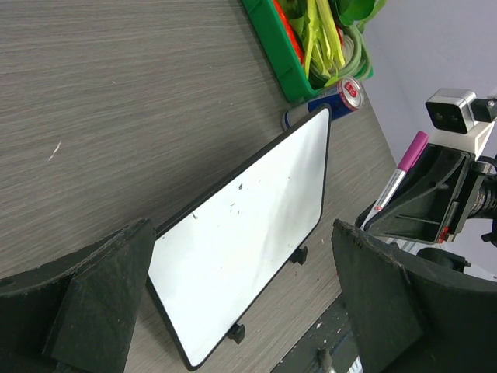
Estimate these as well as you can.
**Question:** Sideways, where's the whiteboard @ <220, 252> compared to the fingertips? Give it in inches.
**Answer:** That's 0.9 inches to the left.

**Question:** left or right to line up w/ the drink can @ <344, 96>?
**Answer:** Right, as far as I can tell.

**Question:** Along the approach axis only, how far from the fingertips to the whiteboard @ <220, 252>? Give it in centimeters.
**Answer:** 5.7 centimeters forward.

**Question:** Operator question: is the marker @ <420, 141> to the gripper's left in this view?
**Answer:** nope

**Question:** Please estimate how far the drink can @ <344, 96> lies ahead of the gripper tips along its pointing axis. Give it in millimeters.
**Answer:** Still 295 millimeters.

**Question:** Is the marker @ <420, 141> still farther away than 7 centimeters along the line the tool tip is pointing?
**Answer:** yep

